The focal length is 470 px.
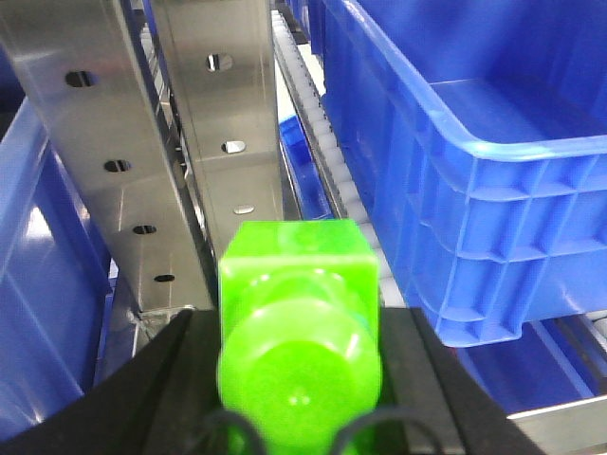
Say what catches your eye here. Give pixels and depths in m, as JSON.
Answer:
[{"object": "green block", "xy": [299, 323], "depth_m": 0.082}]

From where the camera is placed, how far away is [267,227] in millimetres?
110

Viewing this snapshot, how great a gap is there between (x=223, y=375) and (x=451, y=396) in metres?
0.039

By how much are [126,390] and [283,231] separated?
46mm

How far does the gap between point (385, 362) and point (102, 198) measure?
19.7cm

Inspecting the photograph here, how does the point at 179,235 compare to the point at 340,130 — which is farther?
the point at 340,130

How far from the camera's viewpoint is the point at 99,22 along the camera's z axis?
0.183m

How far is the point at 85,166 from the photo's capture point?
229 mm

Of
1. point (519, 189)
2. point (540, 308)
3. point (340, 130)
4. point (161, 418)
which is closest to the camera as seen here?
point (161, 418)

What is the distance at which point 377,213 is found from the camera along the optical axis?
418 mm

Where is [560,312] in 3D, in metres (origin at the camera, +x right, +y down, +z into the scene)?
(0.181, 0.071, 0.320)

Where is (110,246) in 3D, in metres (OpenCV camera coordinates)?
(-0.105, 0.023, 0.271)

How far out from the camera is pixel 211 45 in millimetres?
205

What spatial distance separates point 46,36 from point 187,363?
15.6cm

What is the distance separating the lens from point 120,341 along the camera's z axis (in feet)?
1.144

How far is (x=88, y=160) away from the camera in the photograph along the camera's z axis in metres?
0.226

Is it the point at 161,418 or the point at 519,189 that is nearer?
the point at 161,418

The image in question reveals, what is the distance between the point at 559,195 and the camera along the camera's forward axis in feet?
0.827
